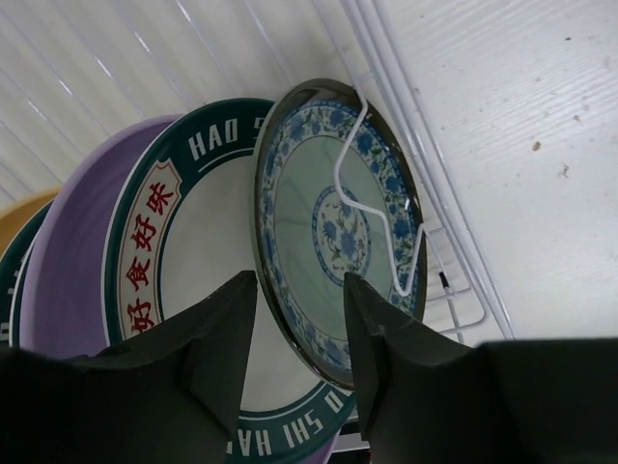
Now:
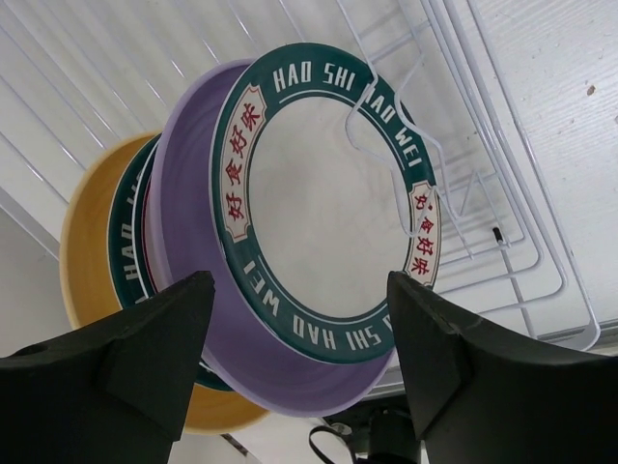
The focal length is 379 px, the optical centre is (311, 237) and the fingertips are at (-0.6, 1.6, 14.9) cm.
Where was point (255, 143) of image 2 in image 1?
[168, 227]
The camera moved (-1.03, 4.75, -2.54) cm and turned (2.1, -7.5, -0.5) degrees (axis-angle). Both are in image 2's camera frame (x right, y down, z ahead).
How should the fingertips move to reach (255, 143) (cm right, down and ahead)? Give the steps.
Match in image 1: (168, 227)
Lens distortion: small
With the camera's turn undone = (168, 227) rotated by (-2.1, 7.5, 0.5) degrees = (222, 240)
Shift in y = 240 - 143 = 97 px
Pixels from centre = 240 - 237 = 3 px
Depth = (focal length · move down - pixels from centre · move ahead) / shift = (379 · 4.75 - 3 · (-2.54)) / 97 = (1800.25 - (-7.62)) / 97 = 1807.87 / 97 = 18.6 cm
Right of the camera = (x - centre x) · depth / focal length = (255 - 311) · 18.6 / 379 = -2.7 cm
Down from the camera = (y - centre y) · depth / focal length = (143 - 237) · 18.6 / 379 = -4.6 cm
Offset = (right, down, depth) - fingertips = (-2.7, -4.6, 18.6) - (-0.6, 1.6, 14.9) = (-2.1, -6.2, 3.7) cm
Between the fingers? no
